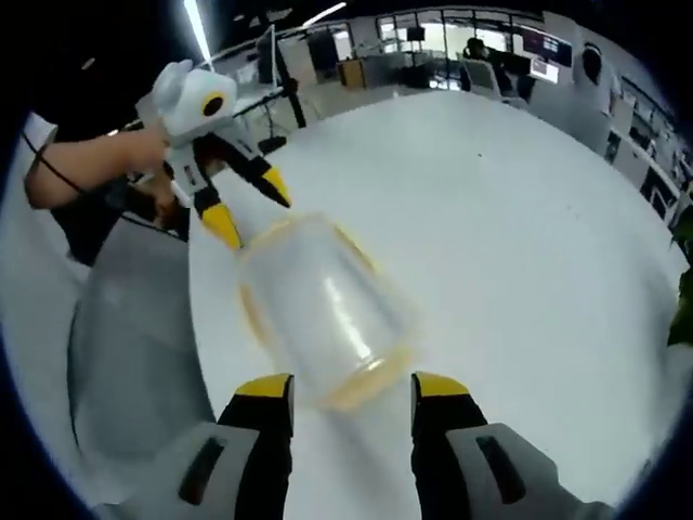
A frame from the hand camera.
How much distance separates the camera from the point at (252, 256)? ~326 millimetres
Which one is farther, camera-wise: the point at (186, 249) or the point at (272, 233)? the point at (186, 249)
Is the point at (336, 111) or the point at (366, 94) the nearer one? the point at (336, 111)
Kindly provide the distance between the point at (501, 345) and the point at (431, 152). ~388 millimetres
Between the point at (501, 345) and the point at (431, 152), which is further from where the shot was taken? the point at (431, 152)
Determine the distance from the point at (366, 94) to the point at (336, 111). ~1010 millimetres
